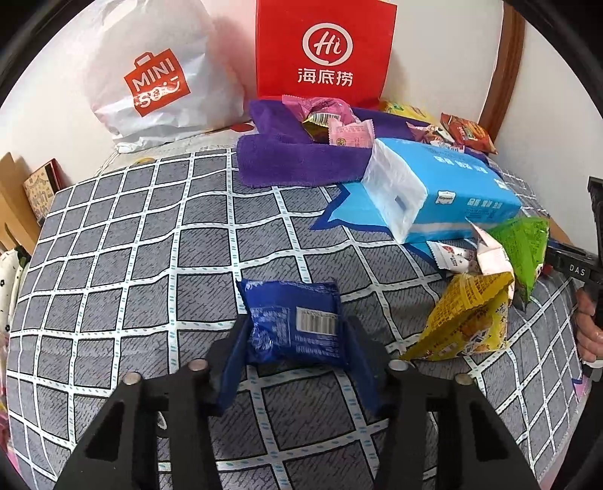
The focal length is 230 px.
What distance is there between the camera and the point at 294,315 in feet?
0.34

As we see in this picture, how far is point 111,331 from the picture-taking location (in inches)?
4.20

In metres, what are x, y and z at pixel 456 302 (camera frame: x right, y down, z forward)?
(0.080, 0.021, 0.096)

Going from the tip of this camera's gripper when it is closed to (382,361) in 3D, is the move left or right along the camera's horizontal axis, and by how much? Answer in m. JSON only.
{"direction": "right", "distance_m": 0.031}

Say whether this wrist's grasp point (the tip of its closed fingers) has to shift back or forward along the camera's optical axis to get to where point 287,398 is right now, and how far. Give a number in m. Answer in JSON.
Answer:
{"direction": "back", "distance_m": 0.036}

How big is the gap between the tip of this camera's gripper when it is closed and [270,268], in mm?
39

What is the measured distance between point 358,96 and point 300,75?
0.362 feet

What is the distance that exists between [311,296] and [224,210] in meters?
0.11

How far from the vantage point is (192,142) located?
0.936 ft

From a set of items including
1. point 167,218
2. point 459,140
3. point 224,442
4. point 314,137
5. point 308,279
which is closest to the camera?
point 224,442

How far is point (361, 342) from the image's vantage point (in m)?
0.09

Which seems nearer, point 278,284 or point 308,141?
point 278,284

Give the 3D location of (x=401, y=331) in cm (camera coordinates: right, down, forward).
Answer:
(6.0, 4.1, 12.1)

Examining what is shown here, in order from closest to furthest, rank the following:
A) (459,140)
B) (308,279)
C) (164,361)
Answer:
(164,361) → (308,279) → (459,140)

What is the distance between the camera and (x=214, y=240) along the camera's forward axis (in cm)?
15.8

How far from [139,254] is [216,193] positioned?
85 millimetres

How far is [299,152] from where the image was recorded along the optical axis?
0.610 feet

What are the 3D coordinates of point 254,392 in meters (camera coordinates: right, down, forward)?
(-0.020, 0.062, 0.095)

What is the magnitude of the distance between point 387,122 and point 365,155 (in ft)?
0.77

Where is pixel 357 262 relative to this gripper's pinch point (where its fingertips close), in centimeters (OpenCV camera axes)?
(4.1, -3.5, 2.2)

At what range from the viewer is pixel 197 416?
0.05 m

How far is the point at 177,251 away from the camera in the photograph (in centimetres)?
15.0

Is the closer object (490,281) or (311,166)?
(490,281)

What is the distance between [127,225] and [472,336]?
26.4 centimetres

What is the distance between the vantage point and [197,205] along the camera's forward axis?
18.0cm

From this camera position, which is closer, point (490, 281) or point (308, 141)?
point (490, 281)

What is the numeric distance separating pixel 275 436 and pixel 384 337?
0.257 feet
